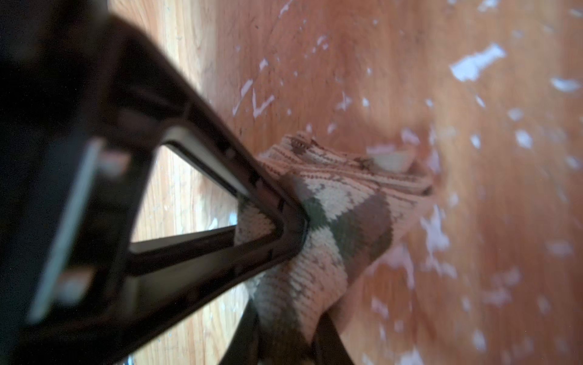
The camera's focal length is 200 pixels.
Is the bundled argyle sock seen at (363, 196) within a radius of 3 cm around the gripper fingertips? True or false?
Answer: False
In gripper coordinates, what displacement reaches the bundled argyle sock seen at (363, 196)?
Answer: Right by 3.4 cm, up by 4.2 cm and forward by 1.0 cm
